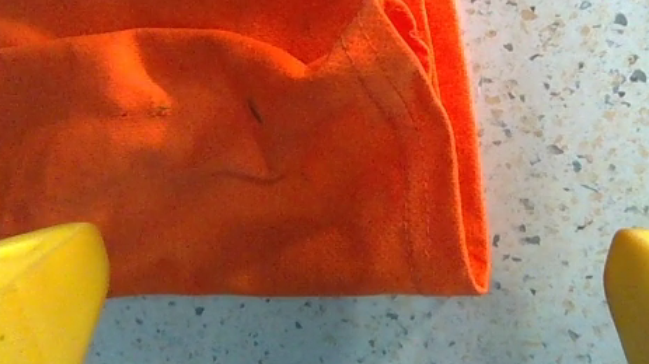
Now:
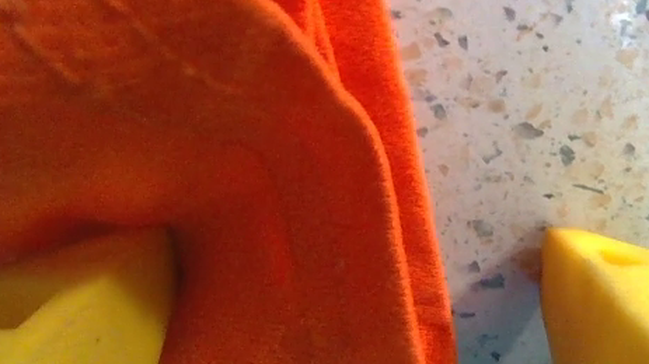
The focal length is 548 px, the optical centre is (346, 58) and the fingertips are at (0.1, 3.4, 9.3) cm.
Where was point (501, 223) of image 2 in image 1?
[539, 202]
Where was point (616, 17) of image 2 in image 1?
[602, 93]
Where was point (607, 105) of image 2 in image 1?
[599, 140]
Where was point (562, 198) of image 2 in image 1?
[574, 191]
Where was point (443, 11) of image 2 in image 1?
[513, 81]
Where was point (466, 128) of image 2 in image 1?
[521, 143]
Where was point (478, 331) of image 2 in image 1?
[523, 271]
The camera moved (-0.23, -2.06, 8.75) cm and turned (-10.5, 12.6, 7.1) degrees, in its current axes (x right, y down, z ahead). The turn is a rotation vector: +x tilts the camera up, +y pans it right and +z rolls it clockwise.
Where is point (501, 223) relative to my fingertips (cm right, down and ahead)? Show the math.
Same point in image 1: (539, 202)
Lens distortion: small
Without the rotation = (539, 202) rotated by (10.5, -12.6, -7.1) degrees = (417, 78)
Disparity in y = 78 − 223 = -145 px
Pixels from centre = 78 − 58 = 20 px
Depth = (focal length × move down − pixels from centre × move ahead) / disparity = (548 × (-2.06) − 20 × 8.75) / (-145) = (-1128.88 − 175) / (-145) = -1303.88 / (-145) = 9.0 cm
Right of the camera = (x − centre x) × depth / focal length = (501 − 346) × 9.0 / 548 = 2.5 cm
Down from the camera = (y − centre y) × depth / focal length = (223 − 58) × 9.0 / 548 = 2.7 cm
Offset = (right, down, depth) − fingertips = (2.5, 2.7, 9.0) − (0.1, 3.4, 9.3) = (2.4, -0.7, -0.3) cm
Between the fingers? maybe
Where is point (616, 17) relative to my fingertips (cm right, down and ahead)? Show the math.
Same point in image 1: (602, 93)
Lens distortion: small
Without the rotation = (602, 93) rotated by (10.5, -12.6, -7.1) degrees = (465, -30)
Disparity in x = 465 − 616 = -151 px
Pixels from centre = 465 − 346 = 119 px
Depth = (focal length × move right − pixels from centre × move ahead) / disparity = (548 × (-0.23) − 119 × 8.75) / (-151) = (-126.04 − 1041.25) / (-151) = -1167.29 / (-151) = 7.7 cm
Right of the camera = (x − centre x) × depth / focal length = (616 − 346) × 7.7 / 548 = 3.8 cm
Down from the camera = (y − centre y) × depth / focal length = (17 − 58) × 7.7 / 548 = -0.6 cm
Offset = (right, down, depth) − fingertips = (3.8, -0.6, 7.7) − (0.1, 3.4, 9.3) = (3.7, -4.0, -1.6) cm
Between the fingers? no
